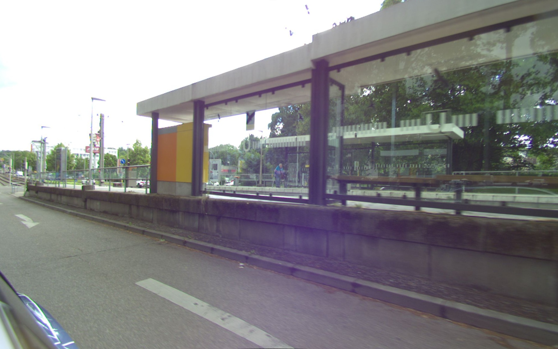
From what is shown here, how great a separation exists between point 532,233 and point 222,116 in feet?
25.8

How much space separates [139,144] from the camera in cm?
6006

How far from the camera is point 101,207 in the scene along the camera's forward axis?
36.7 feet

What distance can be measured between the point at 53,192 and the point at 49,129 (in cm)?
674

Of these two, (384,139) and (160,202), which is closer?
(384,139)

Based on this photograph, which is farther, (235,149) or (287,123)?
(287,123)

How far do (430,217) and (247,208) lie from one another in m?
3.23

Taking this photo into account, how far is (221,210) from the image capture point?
6163mm

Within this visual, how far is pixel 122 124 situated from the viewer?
96.2 feet

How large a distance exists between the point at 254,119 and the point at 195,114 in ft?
11.5

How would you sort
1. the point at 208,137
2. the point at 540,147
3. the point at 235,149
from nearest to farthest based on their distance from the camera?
the point at 235,149 → the point at 208,137 → the point at 540,147

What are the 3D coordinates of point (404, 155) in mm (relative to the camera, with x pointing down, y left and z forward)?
(-241, -1809, 4043)

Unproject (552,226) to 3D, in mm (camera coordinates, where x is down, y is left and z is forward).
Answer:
(497, -2699, 2823)

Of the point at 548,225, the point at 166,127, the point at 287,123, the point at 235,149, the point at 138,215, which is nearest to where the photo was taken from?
the point at 548,225

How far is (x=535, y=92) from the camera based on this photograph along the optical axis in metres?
17.6

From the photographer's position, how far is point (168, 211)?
25.9 ft

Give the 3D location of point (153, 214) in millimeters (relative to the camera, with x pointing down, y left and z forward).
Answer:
(1150, 3494, 8386)

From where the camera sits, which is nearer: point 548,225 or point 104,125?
point 548,225

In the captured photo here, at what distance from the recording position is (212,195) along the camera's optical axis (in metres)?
6.80

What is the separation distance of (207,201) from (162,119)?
15.2ft

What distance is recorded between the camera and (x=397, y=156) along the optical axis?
4.08m

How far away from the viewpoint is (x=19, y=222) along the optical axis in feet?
34.6

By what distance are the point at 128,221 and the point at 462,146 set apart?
990 inches
